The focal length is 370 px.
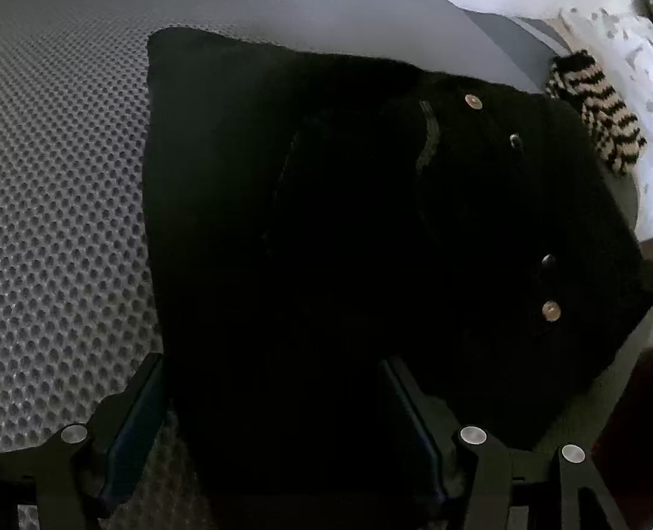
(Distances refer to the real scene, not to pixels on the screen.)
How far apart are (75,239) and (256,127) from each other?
0.290 feet

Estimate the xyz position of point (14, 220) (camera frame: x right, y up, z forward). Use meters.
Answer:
(-0.134, 0.020, 0.121)

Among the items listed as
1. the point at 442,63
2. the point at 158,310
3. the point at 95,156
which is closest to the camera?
the point at 158,310

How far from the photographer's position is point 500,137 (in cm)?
17.2

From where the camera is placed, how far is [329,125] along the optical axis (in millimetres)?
152

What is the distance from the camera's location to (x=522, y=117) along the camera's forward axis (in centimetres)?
18.1

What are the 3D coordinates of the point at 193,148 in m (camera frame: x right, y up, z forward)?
(-0.053, 0.047, 0.140)

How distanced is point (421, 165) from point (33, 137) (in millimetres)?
190

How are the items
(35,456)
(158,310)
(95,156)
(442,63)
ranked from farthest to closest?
(442,63) → (95,156) → (158,310) → (35,456)

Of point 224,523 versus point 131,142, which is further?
point 131,142

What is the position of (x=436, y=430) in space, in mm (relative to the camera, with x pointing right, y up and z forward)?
(28, -40, 83)

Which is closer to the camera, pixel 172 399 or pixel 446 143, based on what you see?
pixel 172 399

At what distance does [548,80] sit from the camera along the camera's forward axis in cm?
62.5

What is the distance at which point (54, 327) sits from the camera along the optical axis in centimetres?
11.2

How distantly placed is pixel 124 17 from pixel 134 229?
0.20 m

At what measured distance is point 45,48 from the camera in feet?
0.56

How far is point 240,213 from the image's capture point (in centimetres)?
13.6

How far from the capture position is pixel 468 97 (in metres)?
0.17

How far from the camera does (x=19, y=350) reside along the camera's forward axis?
104 mm

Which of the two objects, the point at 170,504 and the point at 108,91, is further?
the point at 108,91

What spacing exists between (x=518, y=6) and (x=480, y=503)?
0.99 metres

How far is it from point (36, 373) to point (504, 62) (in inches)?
23.93
